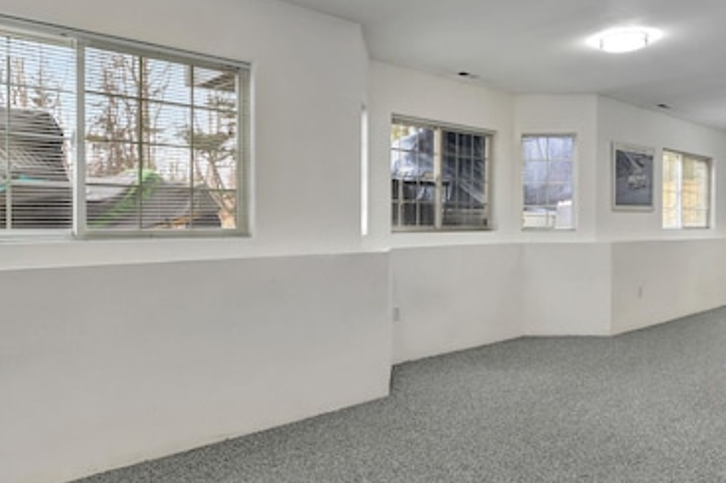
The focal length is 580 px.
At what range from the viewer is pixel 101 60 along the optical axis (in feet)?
9.69

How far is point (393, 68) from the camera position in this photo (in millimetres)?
4732

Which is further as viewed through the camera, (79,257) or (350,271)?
(350,271)

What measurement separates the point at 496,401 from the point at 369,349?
2.86ft

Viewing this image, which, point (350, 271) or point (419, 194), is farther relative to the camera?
point (419, 194)

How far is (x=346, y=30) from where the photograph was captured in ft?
12.3

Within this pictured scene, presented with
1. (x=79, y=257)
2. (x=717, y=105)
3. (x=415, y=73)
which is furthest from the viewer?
(x=717, y=105)

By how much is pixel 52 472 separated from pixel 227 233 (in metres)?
1.40

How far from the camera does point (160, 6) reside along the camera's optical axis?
3.03 m

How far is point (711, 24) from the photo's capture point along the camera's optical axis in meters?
3.61

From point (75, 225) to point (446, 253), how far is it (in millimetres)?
3001

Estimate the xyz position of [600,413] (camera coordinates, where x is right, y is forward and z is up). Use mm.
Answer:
(1433, 3461, -1028)

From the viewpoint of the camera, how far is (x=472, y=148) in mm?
5510

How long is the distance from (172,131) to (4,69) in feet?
2.57

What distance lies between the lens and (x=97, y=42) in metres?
2.92

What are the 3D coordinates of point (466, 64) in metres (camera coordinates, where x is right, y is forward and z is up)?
(0.85, 4.66, 1.44)

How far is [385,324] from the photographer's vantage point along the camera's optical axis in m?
3.90

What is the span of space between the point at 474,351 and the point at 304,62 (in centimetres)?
288

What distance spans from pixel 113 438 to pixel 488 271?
3.50m

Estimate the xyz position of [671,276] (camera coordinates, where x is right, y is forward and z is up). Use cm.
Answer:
(357, 655, -41)

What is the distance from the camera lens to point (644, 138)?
6.32 metres

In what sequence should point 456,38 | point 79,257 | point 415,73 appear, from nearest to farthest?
point 79,257, point 456,38, point 415,73

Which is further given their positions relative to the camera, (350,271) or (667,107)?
(667,107)
